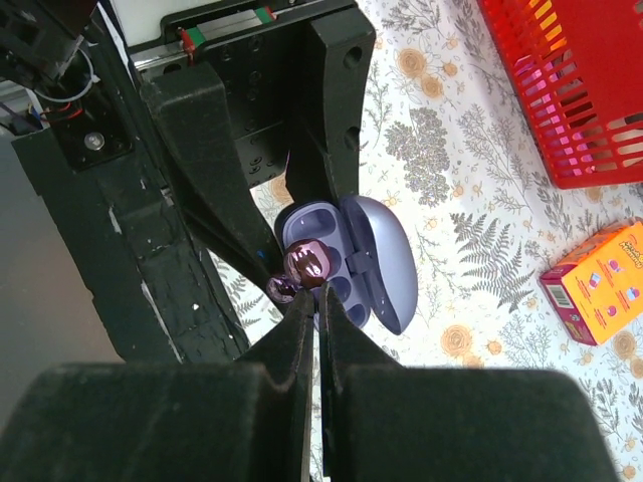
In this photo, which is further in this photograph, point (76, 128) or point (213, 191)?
point (76, 128)

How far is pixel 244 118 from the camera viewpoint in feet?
0.504

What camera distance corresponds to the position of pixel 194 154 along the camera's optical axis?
125 millimetres

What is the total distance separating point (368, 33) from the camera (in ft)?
0.428

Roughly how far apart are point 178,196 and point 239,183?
0.040 m

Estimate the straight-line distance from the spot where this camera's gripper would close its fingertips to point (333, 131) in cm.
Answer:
6.4

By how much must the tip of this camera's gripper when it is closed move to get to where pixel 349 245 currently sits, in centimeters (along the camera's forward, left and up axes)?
(1.5, -1.3, 1.9)

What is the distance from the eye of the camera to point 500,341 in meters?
0.519

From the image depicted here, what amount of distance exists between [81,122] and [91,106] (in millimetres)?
20

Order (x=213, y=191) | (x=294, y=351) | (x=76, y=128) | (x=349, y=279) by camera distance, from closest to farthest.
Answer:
(x=294, y=351), (x=213, y=191), (x=349, y=279), (x=76, y=128)

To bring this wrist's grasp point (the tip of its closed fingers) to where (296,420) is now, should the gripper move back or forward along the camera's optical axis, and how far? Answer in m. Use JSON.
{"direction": "back", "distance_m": 0.096}

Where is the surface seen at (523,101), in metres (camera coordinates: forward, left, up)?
(0.534, -0.276, 0.196)

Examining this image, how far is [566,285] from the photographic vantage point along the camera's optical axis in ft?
1.629

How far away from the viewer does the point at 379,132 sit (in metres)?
0.502

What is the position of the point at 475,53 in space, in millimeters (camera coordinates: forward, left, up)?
(537, -211, 264)

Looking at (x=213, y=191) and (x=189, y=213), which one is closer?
(x=213, y=191)

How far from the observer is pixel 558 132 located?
1.654 feet

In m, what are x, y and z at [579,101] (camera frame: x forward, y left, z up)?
(0.450, -0.297, 0.166)

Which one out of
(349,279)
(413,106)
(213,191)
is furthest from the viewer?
(413,106)

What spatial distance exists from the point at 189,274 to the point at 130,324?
8.2cm

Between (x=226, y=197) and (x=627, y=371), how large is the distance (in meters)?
0.657

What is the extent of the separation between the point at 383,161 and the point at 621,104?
10.06 inches

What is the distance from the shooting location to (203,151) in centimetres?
12.6

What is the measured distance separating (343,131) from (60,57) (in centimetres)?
30.8

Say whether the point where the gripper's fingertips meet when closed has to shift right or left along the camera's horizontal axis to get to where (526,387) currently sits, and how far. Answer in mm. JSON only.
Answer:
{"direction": "right", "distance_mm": 19}

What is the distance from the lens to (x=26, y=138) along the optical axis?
41.9 centimetres
